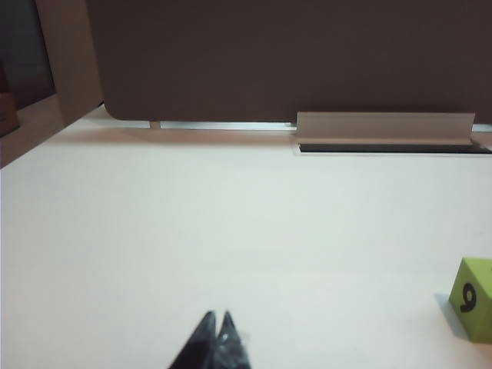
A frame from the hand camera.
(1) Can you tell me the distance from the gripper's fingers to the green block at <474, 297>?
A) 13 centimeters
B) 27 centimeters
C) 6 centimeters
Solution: B)
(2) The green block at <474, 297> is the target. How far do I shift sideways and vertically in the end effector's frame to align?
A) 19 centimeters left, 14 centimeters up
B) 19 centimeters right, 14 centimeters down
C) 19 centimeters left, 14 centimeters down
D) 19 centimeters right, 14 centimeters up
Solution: B)
